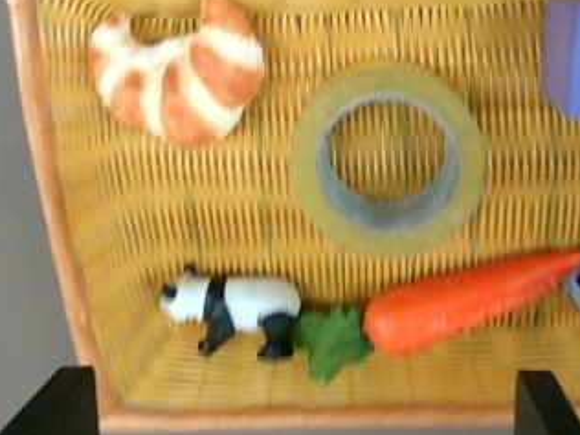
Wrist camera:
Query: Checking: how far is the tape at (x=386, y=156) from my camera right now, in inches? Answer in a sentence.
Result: Relative to the camera, the tape at (x=386, y=156) sits at a depth of 17.5 in.
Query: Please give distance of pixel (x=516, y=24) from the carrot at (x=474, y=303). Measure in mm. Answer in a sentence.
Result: The Euclidean distance from pixel (x=516, y=24) to the carrot at (x=474, y=303) measures 173 mm.
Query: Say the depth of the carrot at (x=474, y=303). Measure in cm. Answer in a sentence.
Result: The depth of the carrot at (x=474, y=303) is 44.1 cm.
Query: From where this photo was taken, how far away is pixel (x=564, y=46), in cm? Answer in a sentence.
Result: The camera sees pixel (x=564, y=46) at a depth of 36.3 cm.
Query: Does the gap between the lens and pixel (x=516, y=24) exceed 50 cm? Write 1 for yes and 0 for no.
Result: 0
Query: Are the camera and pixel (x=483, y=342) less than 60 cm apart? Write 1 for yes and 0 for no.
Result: 1
